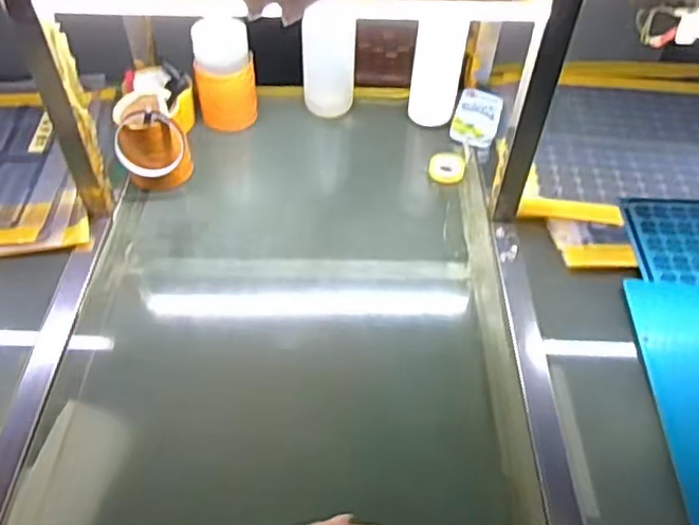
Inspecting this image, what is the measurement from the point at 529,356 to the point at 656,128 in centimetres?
45.2

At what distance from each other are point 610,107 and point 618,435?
0.533 m

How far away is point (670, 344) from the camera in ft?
2.167

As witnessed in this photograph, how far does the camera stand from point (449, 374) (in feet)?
2.071

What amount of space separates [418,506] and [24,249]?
0.512 meters

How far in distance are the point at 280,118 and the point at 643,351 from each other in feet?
1.839

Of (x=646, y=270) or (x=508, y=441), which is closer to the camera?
(x=508, y=441)

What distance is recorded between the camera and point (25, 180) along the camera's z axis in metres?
0.764

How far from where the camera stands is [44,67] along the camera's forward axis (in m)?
0.596

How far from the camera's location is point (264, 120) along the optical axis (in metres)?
0.891

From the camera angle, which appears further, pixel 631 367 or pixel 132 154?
pixel 132 154

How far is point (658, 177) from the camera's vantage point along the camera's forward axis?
0.830 meters

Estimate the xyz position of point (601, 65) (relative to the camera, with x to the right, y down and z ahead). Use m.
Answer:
(0.407, -0.320, 1.021)

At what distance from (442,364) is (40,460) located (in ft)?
1.281

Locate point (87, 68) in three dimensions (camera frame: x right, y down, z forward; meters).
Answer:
(-0.423, -0.313, 0.980)

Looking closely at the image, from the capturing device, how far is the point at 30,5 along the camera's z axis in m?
0.551

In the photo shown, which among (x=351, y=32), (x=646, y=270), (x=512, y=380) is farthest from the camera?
(x=351, y=32)

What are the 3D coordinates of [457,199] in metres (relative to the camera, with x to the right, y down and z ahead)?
(0.138, -0.081, 0.800)

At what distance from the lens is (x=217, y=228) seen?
76.8 centimetres

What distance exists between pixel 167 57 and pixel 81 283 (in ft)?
1.238

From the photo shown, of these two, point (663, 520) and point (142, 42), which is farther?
point (142, 42)

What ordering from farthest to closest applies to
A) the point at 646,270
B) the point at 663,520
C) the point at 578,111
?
the point at 578,111
the point at 646,270
the point at 663,520

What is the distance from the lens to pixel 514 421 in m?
0.598
